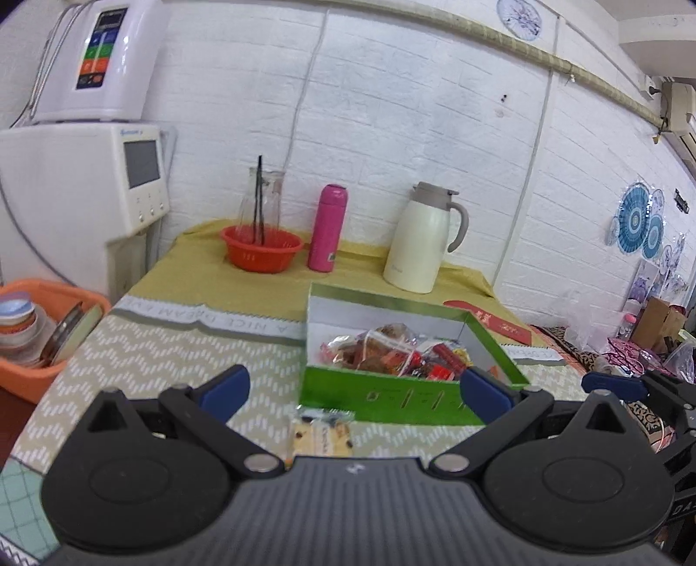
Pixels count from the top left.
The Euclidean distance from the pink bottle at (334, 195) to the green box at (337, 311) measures twelve inches.
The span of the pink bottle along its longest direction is eight inches.
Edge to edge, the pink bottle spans two inches.
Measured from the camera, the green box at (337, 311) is twenty inches away.
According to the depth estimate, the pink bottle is twenty-seven inches from the camera.
